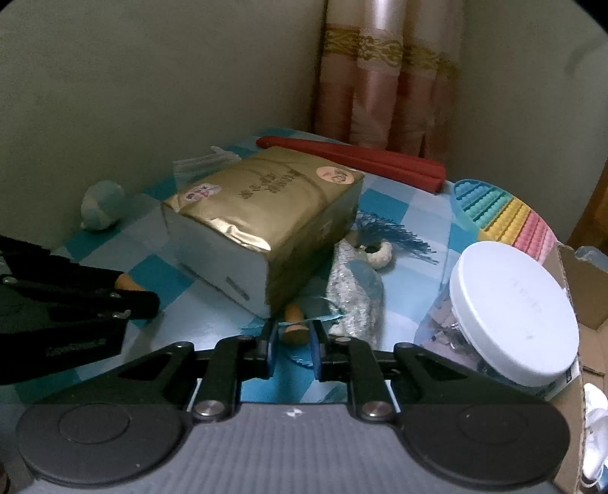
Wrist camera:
Width across the gold tissue pack, please.
=> 10.5 cm
In terms of distance to the camera, which is greater: the white lid or the silver pouch?
=> the silver pouch
